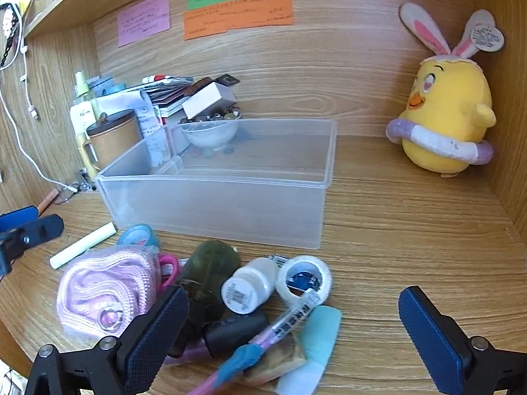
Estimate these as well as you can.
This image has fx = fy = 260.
Operator: Moving rightward in the image from the yellow chick plush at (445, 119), is the gripper heading toward or away from the white bottle at (250, 287)?
Robot: away from
Operator: Working up from the photo's lower edge, would the yellow chick plush be met later than the white bottle at (250, 287)?
Robot: yes
Operator: With only the camera's flash as light, would the white bottle at (250, 287) receive less flash light than the yellow chick plush?
Robot: no
Operator: Sorting items by how far they are from the camera, farthest first, does the white bottle at (250, 287) come after the yellow chick plush?
Robot: yes
Operator: Suppose the image is rotated 180 degrees. Which of the white bottle at (250, 287) or the yellow chick plush would end up nearer the bottom edge?
Robot: the yellow chick plush
Operator: If a divider were set up midway between the yellow chick plush and the tape roll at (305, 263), which compartment would the tape roll end up in, from the camera's view: left or right?
Robot: left
